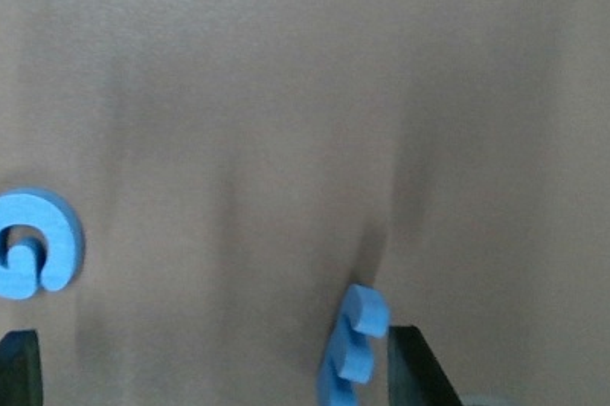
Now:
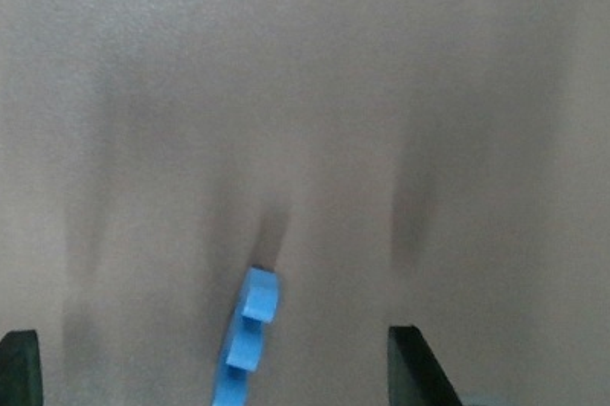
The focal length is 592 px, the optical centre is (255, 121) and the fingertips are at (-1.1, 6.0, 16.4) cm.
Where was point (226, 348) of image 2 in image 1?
[332, 361]
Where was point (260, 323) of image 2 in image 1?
[367, 338]
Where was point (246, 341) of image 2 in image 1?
[358, 354]
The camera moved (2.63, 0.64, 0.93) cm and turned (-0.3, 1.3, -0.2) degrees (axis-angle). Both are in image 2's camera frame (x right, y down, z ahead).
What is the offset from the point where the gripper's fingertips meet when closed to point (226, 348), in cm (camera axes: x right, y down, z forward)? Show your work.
Match in image 1: (332, 361)
Lens distortion: small
Corrected for the turn = (332, 361) rotated by (0.3, -1.3, 0.2) degrees = (317, 357)
Parallax in x = 317 - 226 = 91 px
Pixels from centre = 317 - 255 = 62 px
Depth = (focal length * move right - pixels from centre * move ahead) / parallax = (592 * 2.63 - 62 * 0.93) / 91 = (1556.96 - 57.66) / 91 = 1499.3 / 91 = 16.5 cm
Right of the camera = (x - centre x) * depth / focal length = (226 - 255) * 16.5 / 592 = -0.8 cm
Down from the camera = (y - centre y) * depth / focal length = (348 - 121) * 16.5 / 592 = 6.3 cm
From the fingertips = (right, down, depth) - fingertips = (-0.8, 6.3, 16.5) - (-1.1, 6.0, 16.4) = (0.3, 0.3, 0.1) cm
Would the fingertips close on that exact spot? yes
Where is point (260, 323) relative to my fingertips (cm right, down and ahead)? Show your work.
Match in image 1: (367, 338)
Lens distortion: small
Corrected for the turn = (367, 338) rotated by (0.3, -1.3, 0.2) degrees = (352, 334)
Parallax in x = 352 - 260 = 92 px
Pixels from centre = 352 - 255 = 97 px
Depth = (focal length * move right - pixels from centre * move ahead) / parallax = (592 * 2.63 - 97 * 0.93) / 92 = (1556.96 - 90.21) / 92 = 1466.75 / 92 = 15.9 cm
Right of the camera = (x - centre x) * depth / focal length = (260 - 255) * 15.9 / 592 = 0.1 cm
Down from the camera = (y - centre y) * depth / focal length = (323 - 121) * 15.9 / 592 = 5.4 cm
From the fingertips = (right, down, depth) - fingertips = (0.1, 5.4, 15.9) - (-1.1, 6.0, 16.4) = (1.2, -0.6, -0.5) cm
Would the fingertips close on that exact spot? yes
